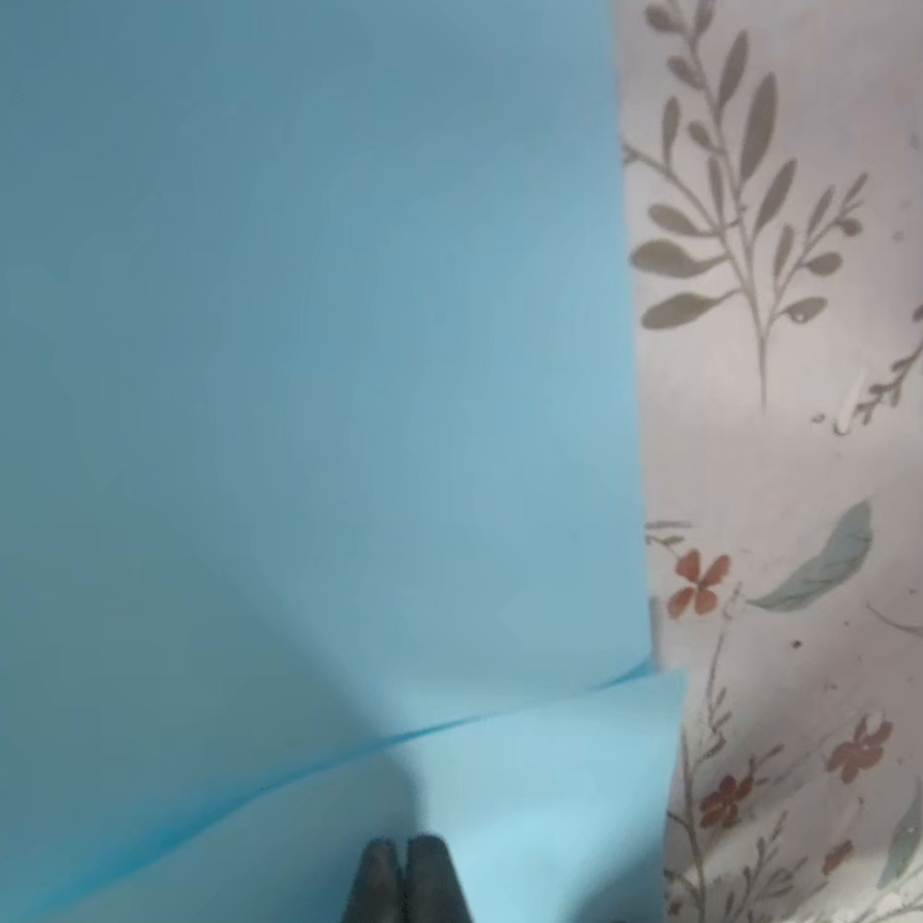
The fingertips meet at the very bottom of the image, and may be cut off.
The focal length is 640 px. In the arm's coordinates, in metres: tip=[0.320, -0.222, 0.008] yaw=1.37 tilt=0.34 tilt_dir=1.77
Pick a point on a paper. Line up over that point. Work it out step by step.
Paper: at (95, 313)
Spot straight below the gripper: (390, 840)
Offset right in the image ≈ -0.031 m
Offset up in the image ≈ 0.075 m
Image right, in the arm's axes = (cos(yaw), sin(yaw)) = (cos(1.37), sin(1.37)) = (0.199, 0.980)
Image up, in the arm's axes = (-sin(yaw), cos(yaw)) = (-0.980, 0.199)
Move = offset right × image right + offset up × image up = -0.031 × (0.199, 0.980) + 0.075 × (-0.980, 0.199) = (-0.080, -0.015) m
Target = tip + move = (0.320, -0.222) + (-0.080, -0.015) = (0.240, -0.237) m
Distance to move = √((-0.080)² + (-0.015)²) = 0.081 m
Lined up already (within 0.02 m)? 0.081 ≥ 0.02, so no
